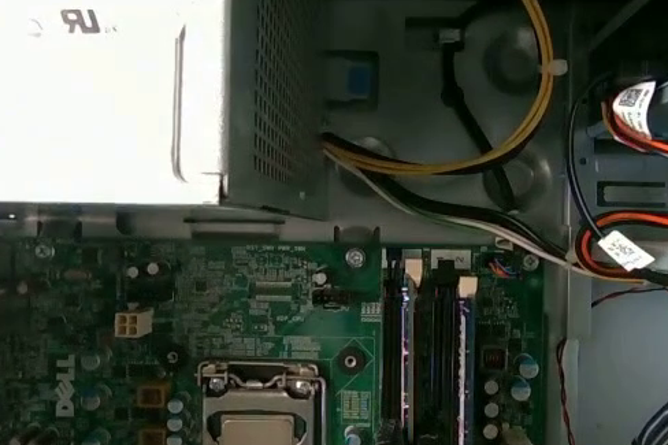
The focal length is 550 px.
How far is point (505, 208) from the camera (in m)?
0.23
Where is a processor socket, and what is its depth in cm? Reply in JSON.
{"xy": [263, 405], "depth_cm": 22.2}
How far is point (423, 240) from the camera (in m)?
0.23
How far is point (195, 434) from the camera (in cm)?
22.4
